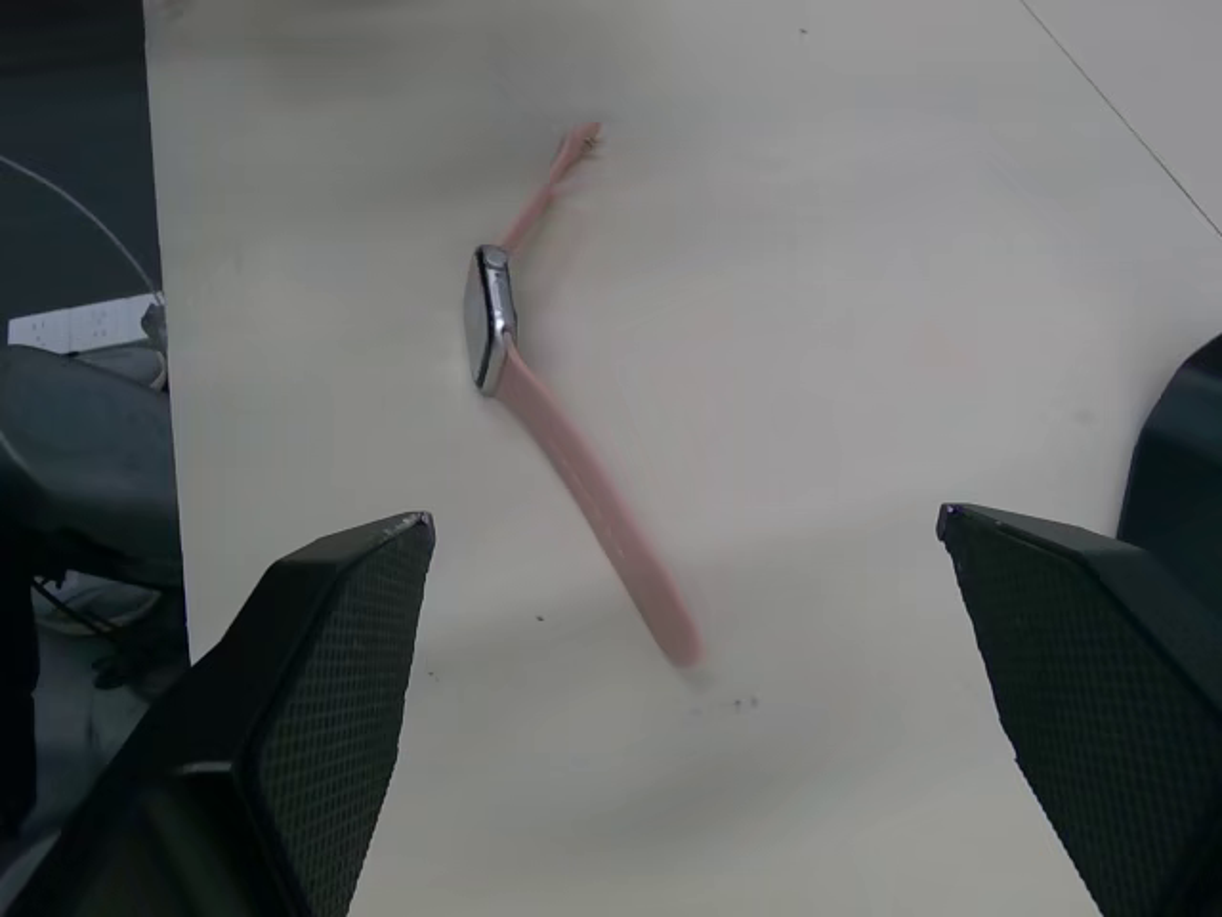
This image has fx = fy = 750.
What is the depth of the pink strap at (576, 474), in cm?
22.9
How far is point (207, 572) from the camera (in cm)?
20.9
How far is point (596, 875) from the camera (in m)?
0.175
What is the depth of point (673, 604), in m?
0.215
